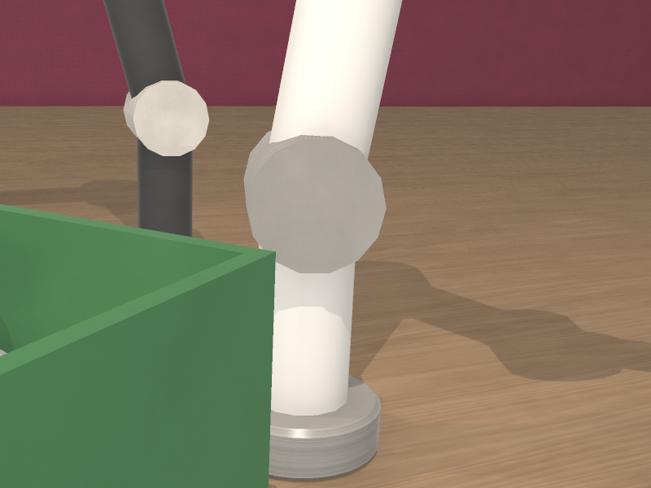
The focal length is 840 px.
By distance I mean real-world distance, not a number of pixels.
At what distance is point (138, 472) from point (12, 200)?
3.365ft

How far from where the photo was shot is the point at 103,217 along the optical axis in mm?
1172

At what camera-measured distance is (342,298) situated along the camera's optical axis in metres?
0.520

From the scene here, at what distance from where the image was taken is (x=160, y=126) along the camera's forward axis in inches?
32.73

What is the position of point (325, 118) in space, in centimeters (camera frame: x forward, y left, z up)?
(48.2, 0.0, 7.2)

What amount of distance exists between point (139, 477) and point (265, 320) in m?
0.101

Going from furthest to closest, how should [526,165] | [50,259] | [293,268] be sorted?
[526,165] → [293,268] → [50,259]

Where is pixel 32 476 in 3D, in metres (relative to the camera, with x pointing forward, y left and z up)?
(0.264, 0.092, -0.073)

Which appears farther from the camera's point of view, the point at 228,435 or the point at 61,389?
the point at 228,435

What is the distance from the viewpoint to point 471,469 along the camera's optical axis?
0.542 meters

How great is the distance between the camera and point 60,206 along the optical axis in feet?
4.015

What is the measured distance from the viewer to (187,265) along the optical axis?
1.318 ft

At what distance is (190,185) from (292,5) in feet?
6.715

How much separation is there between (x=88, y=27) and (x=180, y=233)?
186.0 centimetres

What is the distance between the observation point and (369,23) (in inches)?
18.60

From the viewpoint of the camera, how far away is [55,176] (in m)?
1.447

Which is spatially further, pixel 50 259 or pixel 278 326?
pixel 278 326

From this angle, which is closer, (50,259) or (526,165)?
(50,259)

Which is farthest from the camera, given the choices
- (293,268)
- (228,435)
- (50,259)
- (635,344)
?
(635,344)

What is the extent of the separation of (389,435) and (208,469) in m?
0.240

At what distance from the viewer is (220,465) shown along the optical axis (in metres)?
0.373

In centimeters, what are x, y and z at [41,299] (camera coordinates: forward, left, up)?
(44.9, 15.2, -3.0)

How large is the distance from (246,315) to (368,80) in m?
0.178
